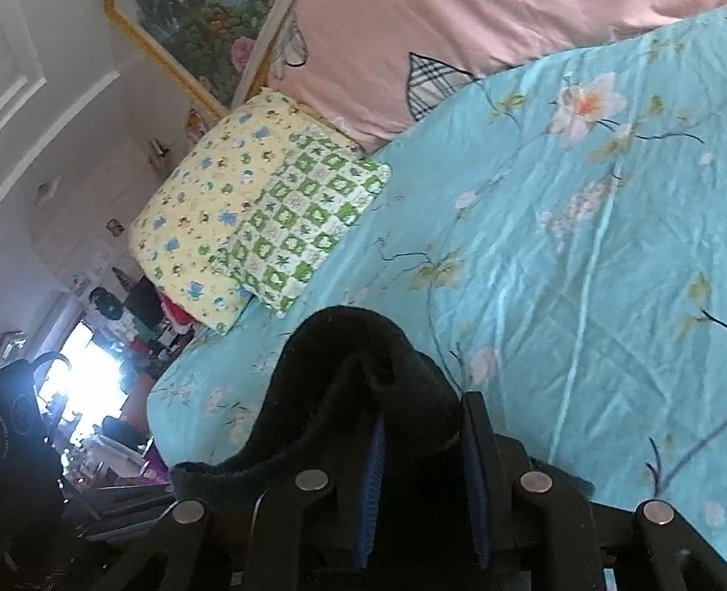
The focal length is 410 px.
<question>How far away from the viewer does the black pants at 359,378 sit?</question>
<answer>I'd say 4.5 in.</answer>
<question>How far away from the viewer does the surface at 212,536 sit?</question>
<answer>I'd say 2.7 in.</answer>
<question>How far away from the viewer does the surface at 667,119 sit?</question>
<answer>I'd say 8.8 in.</answer>
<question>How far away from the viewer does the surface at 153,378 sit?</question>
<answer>I'd say 103.0 in.</answer>
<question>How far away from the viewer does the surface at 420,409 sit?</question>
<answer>I'd say 4.3 in.</answer>
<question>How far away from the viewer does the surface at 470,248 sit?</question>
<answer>I'd say 14.5 in.</answer>
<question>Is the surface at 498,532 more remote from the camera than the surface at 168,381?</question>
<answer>no</answer>
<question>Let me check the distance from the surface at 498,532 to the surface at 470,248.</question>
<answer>12.8 in or so.</answer>
